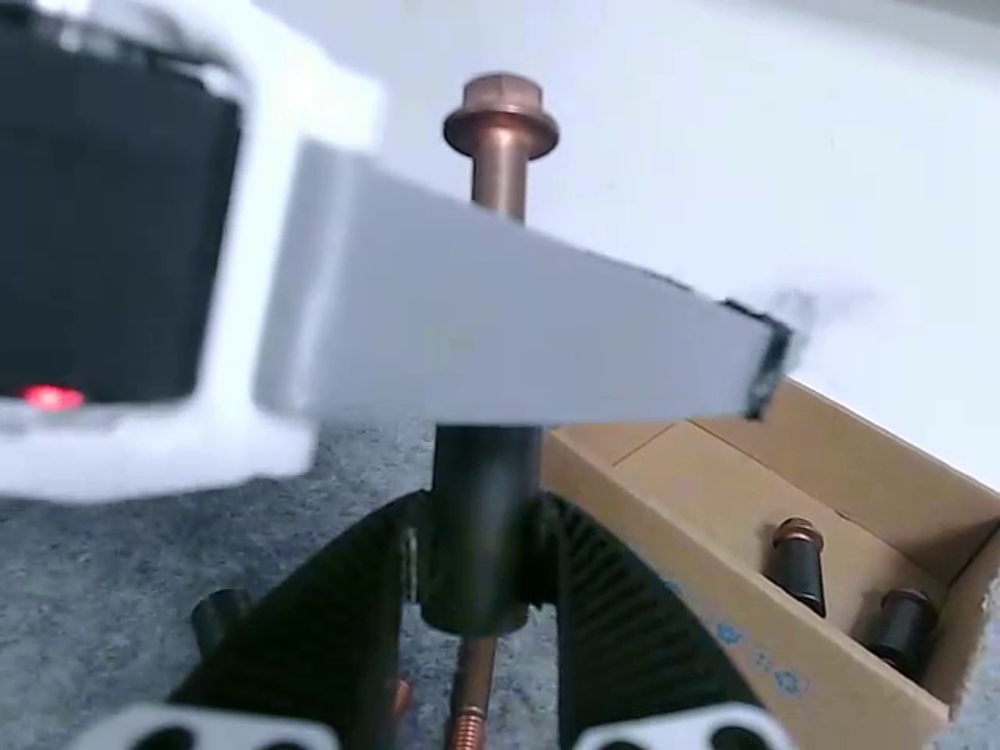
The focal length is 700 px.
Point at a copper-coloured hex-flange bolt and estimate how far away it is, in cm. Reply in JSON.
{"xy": [797, 571], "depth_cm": 28.2}
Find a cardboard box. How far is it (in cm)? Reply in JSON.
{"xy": [696, 492], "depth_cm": 33.7}
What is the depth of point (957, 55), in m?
0.35
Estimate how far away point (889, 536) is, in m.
0.34
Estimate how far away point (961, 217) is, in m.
0.37
